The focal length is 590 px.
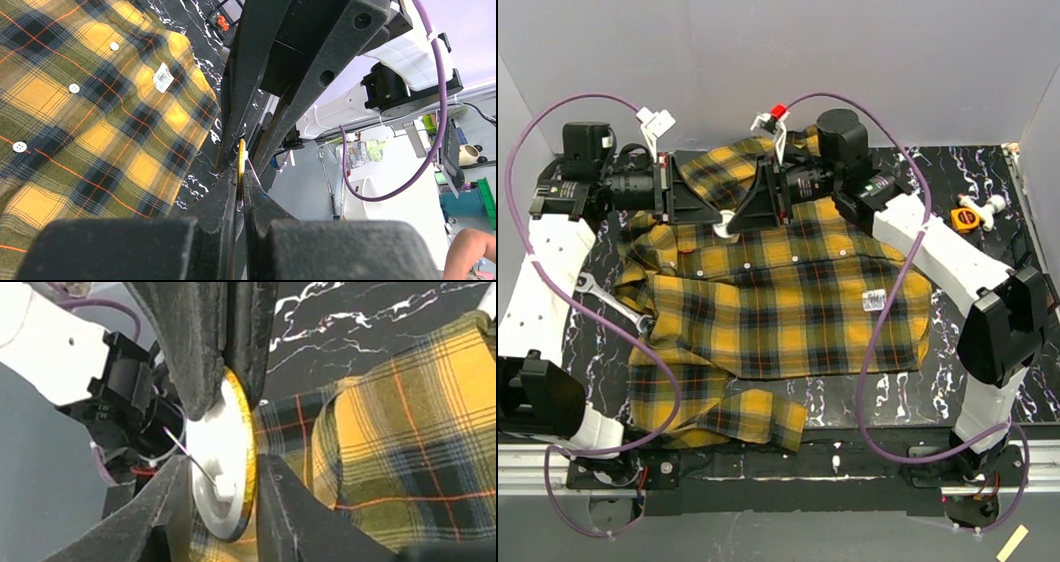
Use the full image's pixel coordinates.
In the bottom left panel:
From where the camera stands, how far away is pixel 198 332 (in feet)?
0.426

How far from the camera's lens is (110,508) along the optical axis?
103 millimetres

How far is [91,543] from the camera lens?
8.9cm

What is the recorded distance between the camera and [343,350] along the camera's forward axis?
1.806 feet

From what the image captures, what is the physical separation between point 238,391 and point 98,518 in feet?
0.152

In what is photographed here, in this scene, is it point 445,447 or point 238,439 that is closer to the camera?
point 238,439

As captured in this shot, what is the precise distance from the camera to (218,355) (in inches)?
5.21

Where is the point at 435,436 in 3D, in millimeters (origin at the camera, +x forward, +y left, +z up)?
(365, -115, -9)

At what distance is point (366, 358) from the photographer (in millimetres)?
533

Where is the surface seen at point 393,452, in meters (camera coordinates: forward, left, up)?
(0.382, -0.093, -0.019)

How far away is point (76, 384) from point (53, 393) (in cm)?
2.2

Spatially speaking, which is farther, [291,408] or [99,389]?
[291,408]

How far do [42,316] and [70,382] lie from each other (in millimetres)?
58

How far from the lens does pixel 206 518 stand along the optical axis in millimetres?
148

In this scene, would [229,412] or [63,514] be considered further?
[63,514]

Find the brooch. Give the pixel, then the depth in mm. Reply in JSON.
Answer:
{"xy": [224, 464], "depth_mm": 137}

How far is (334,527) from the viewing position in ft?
0.313

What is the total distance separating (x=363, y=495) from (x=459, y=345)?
0.408ft
